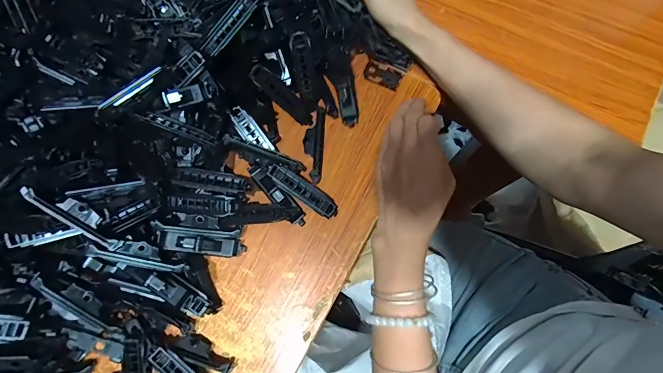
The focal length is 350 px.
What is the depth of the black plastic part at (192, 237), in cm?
33.1
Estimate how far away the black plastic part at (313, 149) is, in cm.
36.3
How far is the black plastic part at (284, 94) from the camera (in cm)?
36.0
